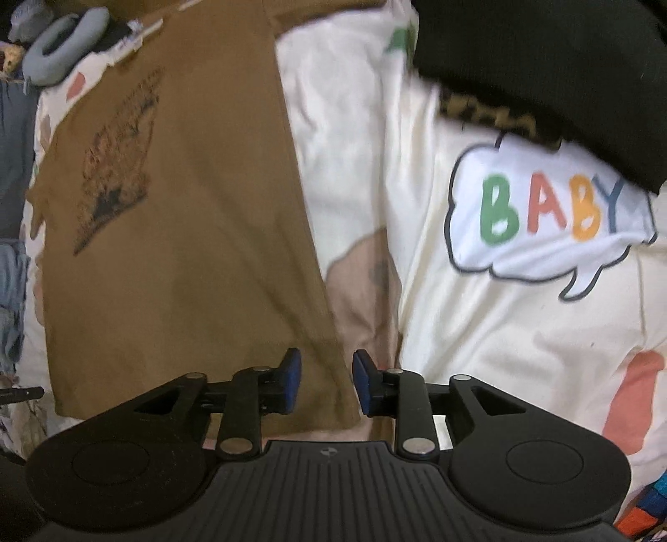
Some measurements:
Q: So how far away from us is the surface at 575,180 in this picture?
A: 16.9 cm
Q: Check which of the surface at 172,150 and the surface at 402,491 is farther from the camera.
A: The surface at 172,150
Q: Depth-wise, which is further back, the surface at 487,181 or the surface at 218,455?
A: The surface at 487,181
Q: Order the surface at 102,259 and the surface at 465,63 by distance to the camera: which is closest?
A: The surface at 465,63
